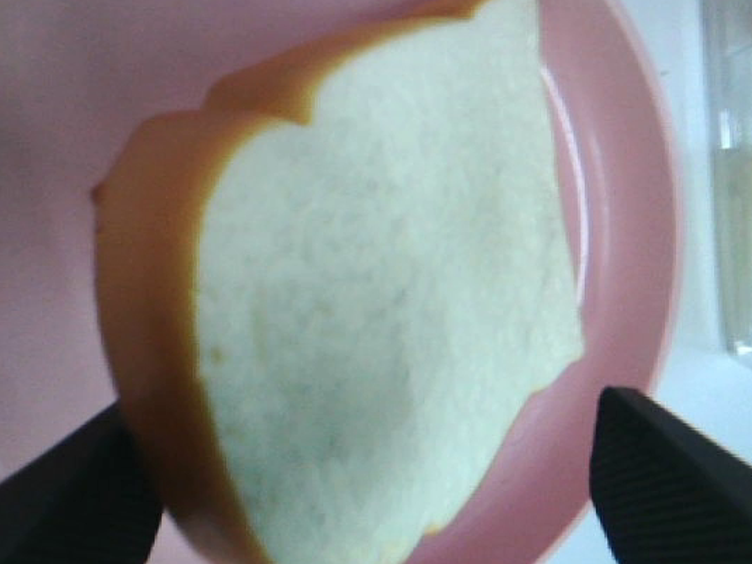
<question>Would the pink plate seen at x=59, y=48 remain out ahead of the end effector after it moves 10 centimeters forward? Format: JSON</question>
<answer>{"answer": false}</answer>
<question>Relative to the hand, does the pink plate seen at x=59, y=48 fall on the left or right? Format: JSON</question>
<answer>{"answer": "left"}</answer>
